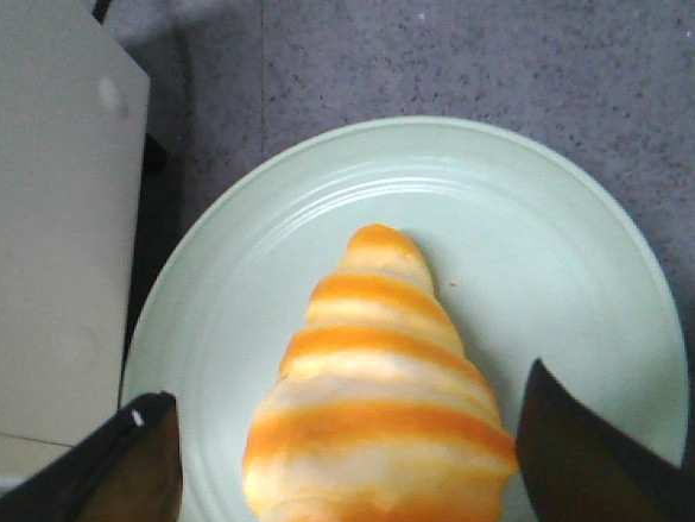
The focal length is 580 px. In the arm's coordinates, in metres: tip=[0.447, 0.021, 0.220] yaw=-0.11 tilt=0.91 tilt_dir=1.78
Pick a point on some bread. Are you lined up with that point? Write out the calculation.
Bread: at (379, 416)
Where the gripper would land, going straight down: (406, 464)
Error right in the picture ≈ -0.005 m
Error up in the picture ≈ 0.012 m
Picture right, in the arm's axes = (cos(yaw), sin(yaw)) = (cos(-0.11), sin(-0.11)) = (0.994, -0.110)
Picture up, in the arm's axes = (-sin(yaw), cos(yaw)) = (0.110, 0.994)
Move = error right × picture right + error up × picture up = -0.005 × (0.994, -0.110) + 0.012 × (0.110, 0.994) = (-0.004, 0.012) m
New position = tip + move = (0.447, 0.021) + (-0.004, 0.012) = (0.443, 0.033) m
Length of the move = √((-0.004)² + 0.012²) = 0.013 m
Lined up (within 0.02 m)? 0.013 < 0.02, so yes
